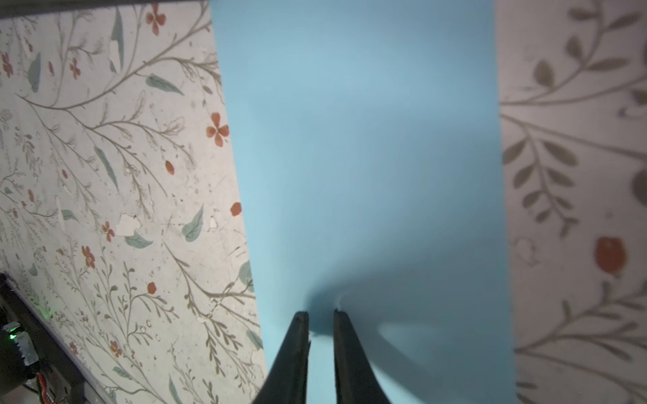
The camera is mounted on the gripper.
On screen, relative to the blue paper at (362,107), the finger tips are lower.
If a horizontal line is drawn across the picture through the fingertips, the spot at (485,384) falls below it.
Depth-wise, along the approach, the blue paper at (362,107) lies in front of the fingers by 2.1 cm.
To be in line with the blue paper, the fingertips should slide 1.5 cm to the right.
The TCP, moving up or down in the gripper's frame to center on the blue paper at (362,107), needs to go 7.8 cm up.
